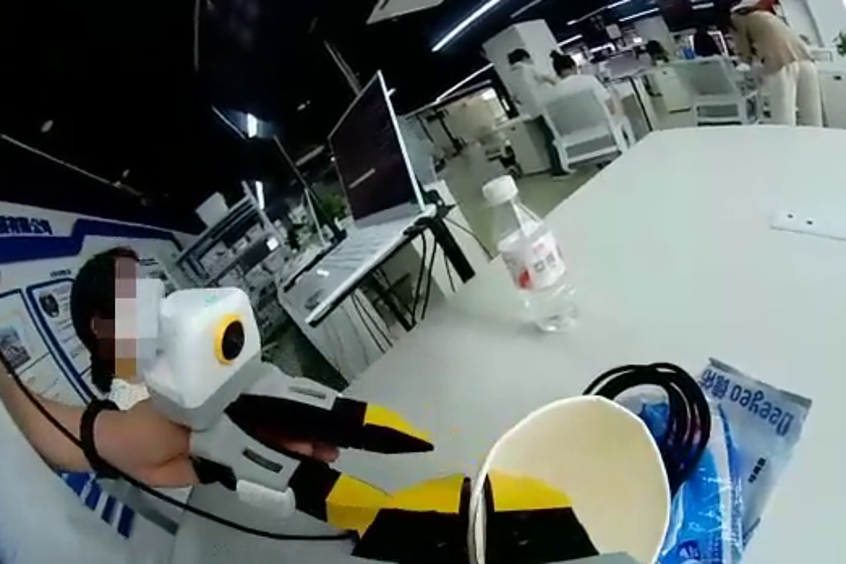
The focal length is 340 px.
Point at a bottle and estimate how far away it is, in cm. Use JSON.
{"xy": [527, 248], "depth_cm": 32.2}
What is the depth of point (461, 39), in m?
3.855
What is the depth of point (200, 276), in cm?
360.7
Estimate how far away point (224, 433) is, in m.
0.145
